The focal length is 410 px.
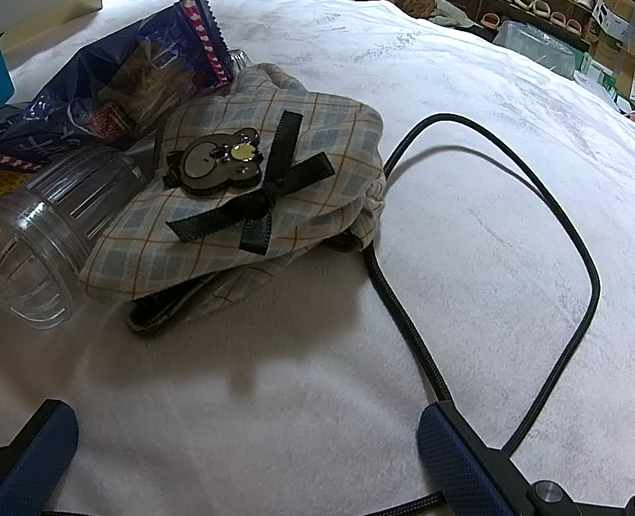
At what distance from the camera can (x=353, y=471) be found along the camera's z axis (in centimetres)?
10.4

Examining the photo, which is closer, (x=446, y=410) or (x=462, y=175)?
(x=446, y=410)

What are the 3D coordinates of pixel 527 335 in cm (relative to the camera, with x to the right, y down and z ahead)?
(8.1, 2.8, 14.1)

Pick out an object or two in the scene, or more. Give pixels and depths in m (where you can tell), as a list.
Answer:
- plaid pouch (256, 199): 0.113 m
- black cable (594, 283)
- clear jar (50, 239)

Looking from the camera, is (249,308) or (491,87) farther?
(491,87)

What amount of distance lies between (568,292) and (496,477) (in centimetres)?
11.4

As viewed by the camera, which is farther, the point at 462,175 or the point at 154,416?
the point at 462,175

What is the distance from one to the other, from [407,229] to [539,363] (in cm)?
7.7

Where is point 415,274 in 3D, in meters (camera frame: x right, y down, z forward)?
(0.038, 0.006, 0.155)

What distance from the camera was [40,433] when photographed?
75 mm

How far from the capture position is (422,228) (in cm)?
17.2

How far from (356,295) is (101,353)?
0.291ft

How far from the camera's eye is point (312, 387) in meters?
0.120

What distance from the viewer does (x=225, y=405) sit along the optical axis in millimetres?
112

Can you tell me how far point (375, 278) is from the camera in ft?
0.485

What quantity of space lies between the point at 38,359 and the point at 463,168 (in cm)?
21.0

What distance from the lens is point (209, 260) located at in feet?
0.360

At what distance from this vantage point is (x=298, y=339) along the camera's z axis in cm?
13.0
